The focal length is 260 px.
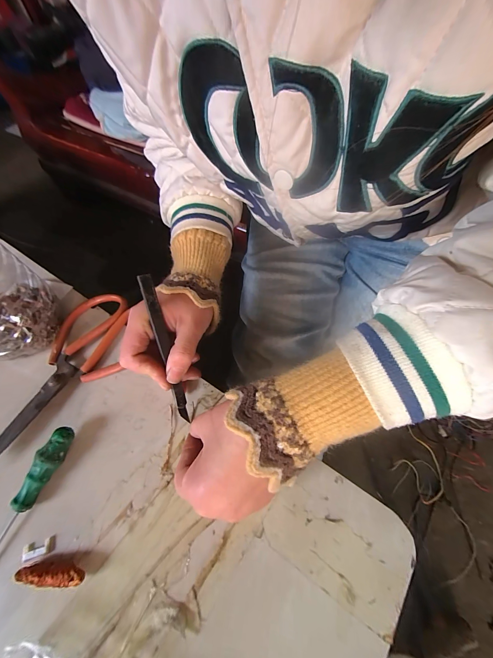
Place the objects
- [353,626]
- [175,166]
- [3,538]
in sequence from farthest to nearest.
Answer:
[175,166]
[3,538]
[353,626]

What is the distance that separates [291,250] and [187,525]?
35.7 cm

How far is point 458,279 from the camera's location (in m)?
0.141

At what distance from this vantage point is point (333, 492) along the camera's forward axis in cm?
22.4

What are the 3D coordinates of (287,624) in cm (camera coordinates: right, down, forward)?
(3.0, 21.8, 18.9)

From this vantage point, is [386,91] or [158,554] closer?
[386,91]

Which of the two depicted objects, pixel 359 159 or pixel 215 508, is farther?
pixel 215 508

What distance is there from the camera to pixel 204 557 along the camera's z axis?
206 millimetres

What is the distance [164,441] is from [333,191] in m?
0.255

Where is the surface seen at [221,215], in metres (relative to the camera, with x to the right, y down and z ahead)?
(-0.029, -0.133, 0.298)

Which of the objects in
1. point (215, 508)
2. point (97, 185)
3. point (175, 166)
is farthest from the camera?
point (97, 185)

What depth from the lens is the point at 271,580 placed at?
20.0 centimetres

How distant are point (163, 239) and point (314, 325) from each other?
34.87 inches

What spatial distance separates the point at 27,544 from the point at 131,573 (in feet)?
0.303

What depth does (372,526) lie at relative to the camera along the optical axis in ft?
0.703

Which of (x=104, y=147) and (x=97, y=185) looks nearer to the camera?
(x=97, y=185)

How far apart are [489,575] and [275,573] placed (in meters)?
0.648

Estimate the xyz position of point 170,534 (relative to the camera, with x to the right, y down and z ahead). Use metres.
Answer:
(-0.064, 0.172, 0.214)

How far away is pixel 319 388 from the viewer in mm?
152

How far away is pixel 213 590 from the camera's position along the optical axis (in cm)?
19.7

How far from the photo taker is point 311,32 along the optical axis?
0.115 meters

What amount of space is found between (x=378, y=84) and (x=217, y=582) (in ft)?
1.084

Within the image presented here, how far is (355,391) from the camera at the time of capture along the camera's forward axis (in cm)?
14.7
